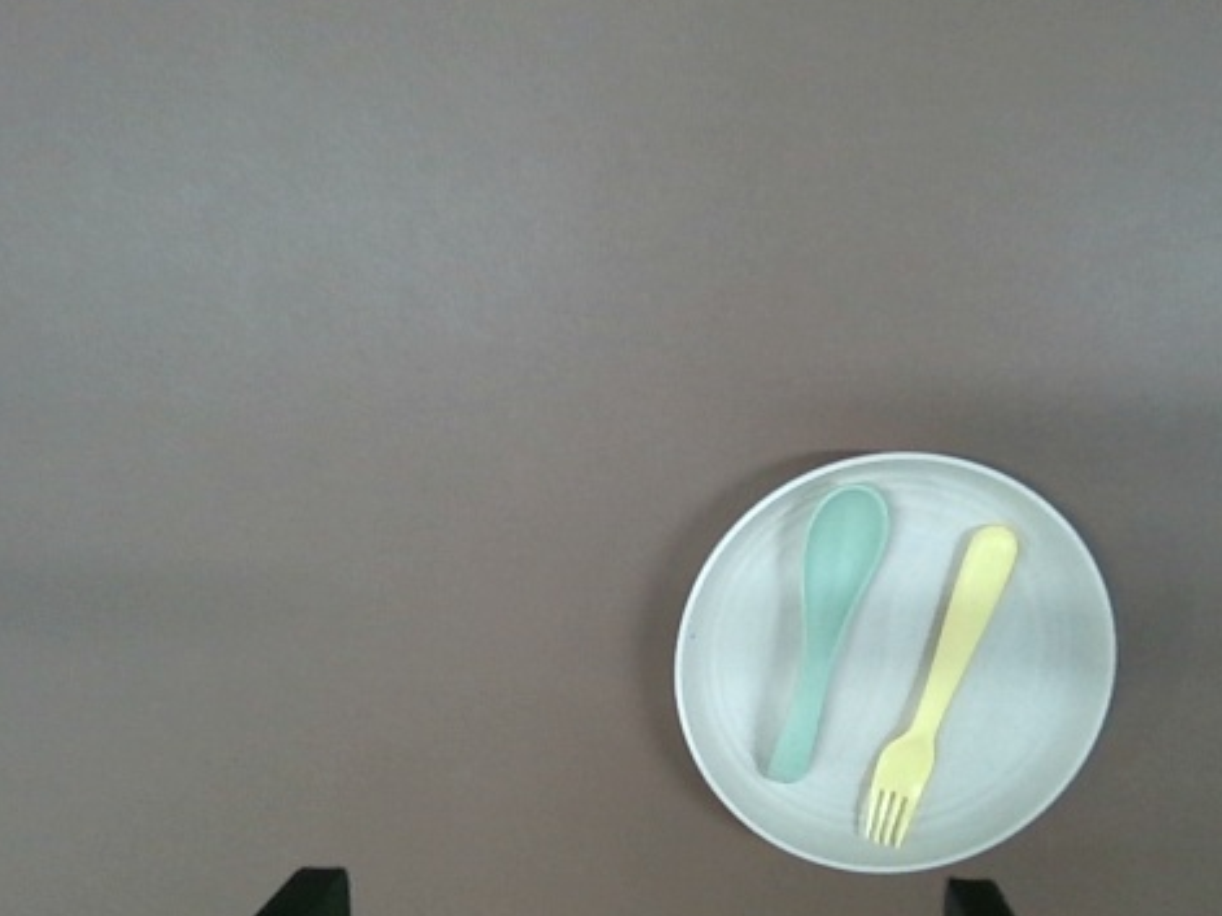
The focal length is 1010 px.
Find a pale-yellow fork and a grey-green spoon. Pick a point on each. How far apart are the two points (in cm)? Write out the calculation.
Pale-yellow fork: at (937, 683), depth ~ 47.0 cm
Grey-green spoon: at (826, 624), depth ~ 45.7 cm
Difference in the image plane ~ 6.1 cm
Depth difference = 47.0 - 45.7 = 1.3 cm
Distance = sqrt(difference in the image plane**2 + depth difference**2) = sqrt(6.1**2 + 1.3**2) = 6.2 cm
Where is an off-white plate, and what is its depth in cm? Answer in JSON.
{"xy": [1059, 629], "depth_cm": 46.6}
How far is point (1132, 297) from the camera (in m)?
0.44
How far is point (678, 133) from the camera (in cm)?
42.3
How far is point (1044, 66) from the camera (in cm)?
42.1
